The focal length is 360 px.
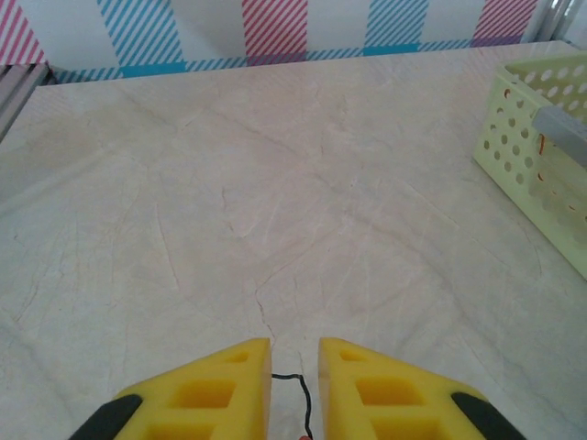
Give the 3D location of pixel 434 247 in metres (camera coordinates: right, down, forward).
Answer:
(0.103, 0.018, 0.256)

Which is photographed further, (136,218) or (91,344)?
(136,218)

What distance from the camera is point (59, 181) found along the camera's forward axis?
307 mm

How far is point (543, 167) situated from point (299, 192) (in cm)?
17.4

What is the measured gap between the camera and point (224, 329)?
0.215 m

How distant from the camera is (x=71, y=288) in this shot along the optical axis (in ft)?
0.769

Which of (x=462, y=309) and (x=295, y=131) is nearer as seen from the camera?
(x=462, y=309)

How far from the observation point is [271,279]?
23.9cm

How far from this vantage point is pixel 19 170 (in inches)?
12.48

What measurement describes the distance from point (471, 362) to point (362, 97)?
296 mm

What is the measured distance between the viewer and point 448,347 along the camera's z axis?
20.6cm

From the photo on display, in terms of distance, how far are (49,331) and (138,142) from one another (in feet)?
0.633

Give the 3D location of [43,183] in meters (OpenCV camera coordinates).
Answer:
(-0.210, -0.032, 0.305)

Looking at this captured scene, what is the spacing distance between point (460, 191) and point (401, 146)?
7.2cm

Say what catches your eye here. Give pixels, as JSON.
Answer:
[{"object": "black strand", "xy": [308, 403]}]

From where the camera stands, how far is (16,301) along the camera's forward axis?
0.228 m

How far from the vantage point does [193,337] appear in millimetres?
211

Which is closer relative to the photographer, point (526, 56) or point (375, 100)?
point (375, 100)
